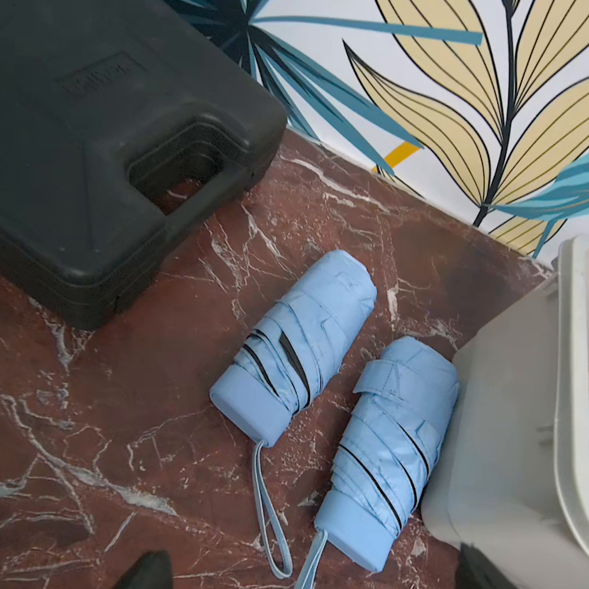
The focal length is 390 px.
Input: If someone wants the gripper to back off from the light-blue umbrella at [389, 446], which way, left or right, should they move it in the camera's view?
Output: left
Input: Someone sees this photo reflected in a mirror. Which half, right or left, should they look at to find the light-blue umbrella at [389, 446]?
Output: left
